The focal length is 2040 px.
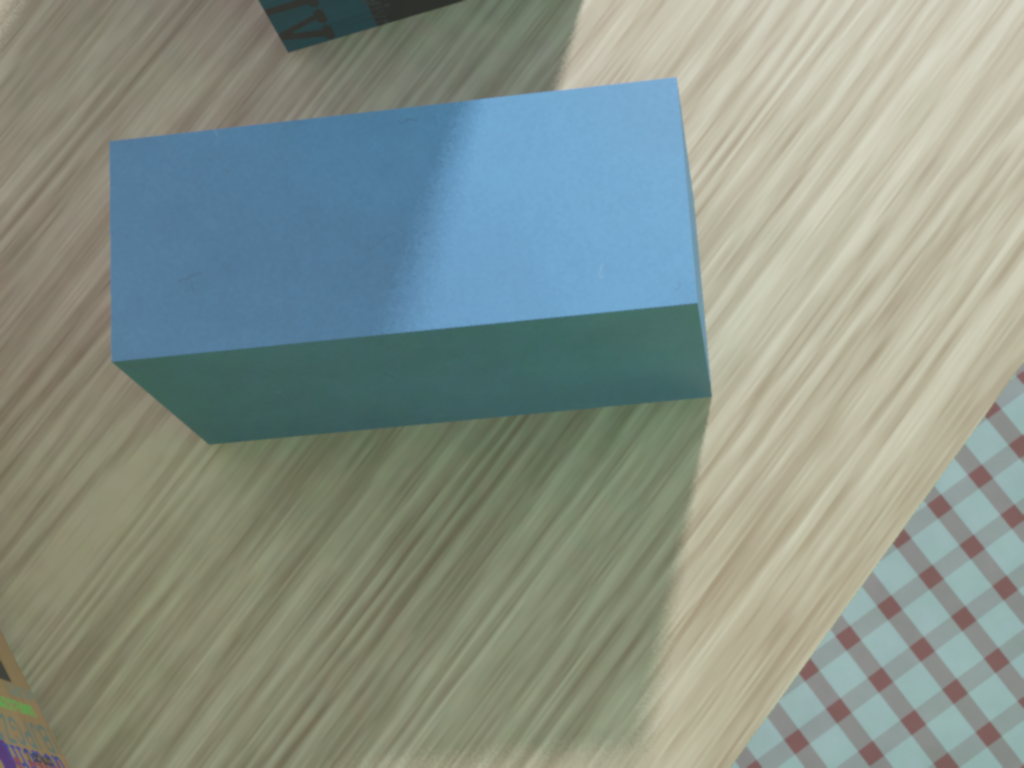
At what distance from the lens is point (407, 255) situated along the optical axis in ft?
1.049

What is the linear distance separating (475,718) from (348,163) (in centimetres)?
10.0

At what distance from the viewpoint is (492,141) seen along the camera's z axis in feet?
1.059

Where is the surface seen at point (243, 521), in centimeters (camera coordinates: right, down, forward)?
(-4.9, 2.5, 37.0)

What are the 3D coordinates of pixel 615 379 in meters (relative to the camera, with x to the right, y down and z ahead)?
(0.018, -0.001, 0.350)

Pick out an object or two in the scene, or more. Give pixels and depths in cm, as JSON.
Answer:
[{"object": "block", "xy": [411, 264], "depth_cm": 31.9}]

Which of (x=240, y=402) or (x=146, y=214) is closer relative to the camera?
(x=146, y=214)

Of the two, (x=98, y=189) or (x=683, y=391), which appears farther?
(x=98, y=189)

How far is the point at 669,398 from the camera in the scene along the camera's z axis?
0.364 metres

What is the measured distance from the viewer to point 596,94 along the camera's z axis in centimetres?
32.3

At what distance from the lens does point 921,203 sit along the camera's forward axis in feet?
1.210

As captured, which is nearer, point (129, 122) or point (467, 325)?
point (467, 325)

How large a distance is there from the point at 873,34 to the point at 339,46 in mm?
102

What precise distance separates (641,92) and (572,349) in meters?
0.043

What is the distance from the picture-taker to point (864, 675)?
3.624 ft

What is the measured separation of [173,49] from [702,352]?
13.0 cm

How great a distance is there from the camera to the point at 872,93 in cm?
37.6

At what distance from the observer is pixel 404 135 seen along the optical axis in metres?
0.325
